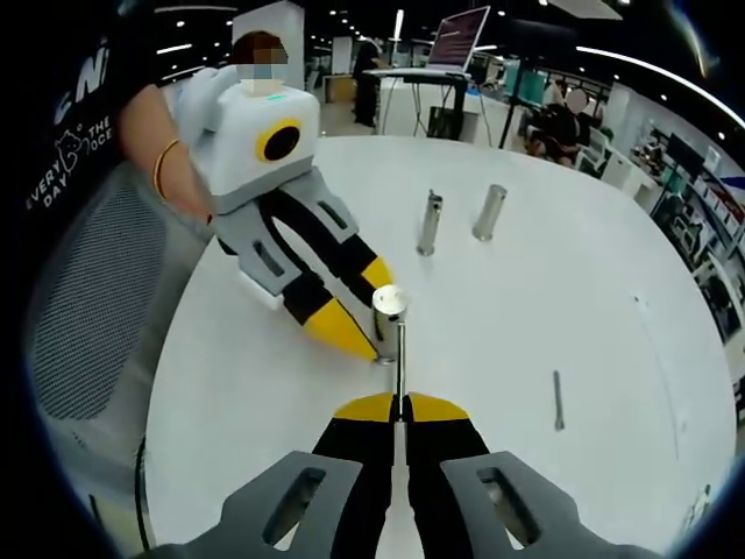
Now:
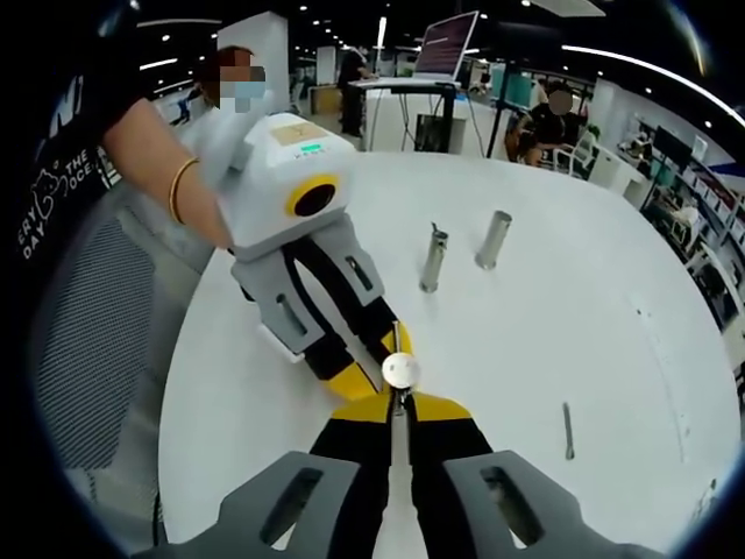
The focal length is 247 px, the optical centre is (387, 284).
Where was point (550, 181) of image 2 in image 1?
[554, 172]
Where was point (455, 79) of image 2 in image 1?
[465, 71]
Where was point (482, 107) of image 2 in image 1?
[494, 102]
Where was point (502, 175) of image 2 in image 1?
[505, 161]
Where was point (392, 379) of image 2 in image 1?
[383, 307]
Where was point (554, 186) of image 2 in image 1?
[558, 178]
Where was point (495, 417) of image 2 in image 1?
[483, 376]
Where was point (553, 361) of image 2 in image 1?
[545, 330]
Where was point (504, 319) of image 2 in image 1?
[497, 286]
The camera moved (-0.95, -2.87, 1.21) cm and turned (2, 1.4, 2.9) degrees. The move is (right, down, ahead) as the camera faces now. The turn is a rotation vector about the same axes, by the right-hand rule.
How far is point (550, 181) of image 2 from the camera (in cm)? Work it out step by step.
Same point in image 1: (554, 172)
Lens distortion: too large to triangulate
Depth by eye ≈ 48.4 cm
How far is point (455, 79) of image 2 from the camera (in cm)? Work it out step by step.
Same point in image 1: (465, 71)
Lens distortion: too large to triangulate
Depth by eye ≈ 43.3 cm
